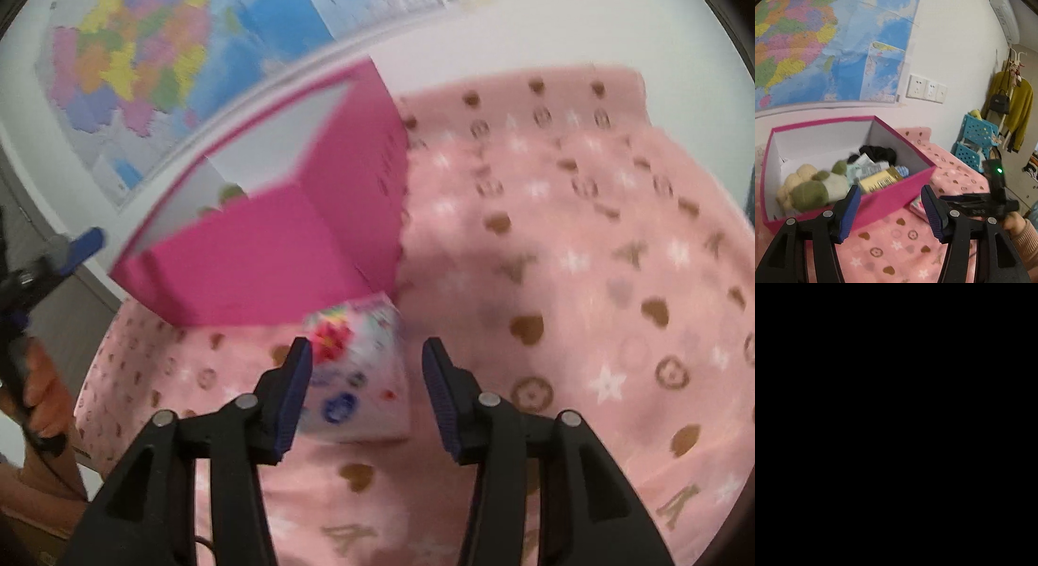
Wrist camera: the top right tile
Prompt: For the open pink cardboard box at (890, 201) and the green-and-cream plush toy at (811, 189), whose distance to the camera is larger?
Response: open pink cardboard box

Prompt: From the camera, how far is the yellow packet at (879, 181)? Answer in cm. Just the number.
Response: 21.6

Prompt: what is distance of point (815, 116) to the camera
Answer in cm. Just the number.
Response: 31.4

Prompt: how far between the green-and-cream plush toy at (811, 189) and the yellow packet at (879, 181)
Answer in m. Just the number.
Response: 0.114

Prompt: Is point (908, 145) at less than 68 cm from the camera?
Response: yes

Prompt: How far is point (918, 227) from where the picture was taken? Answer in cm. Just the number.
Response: 22.6

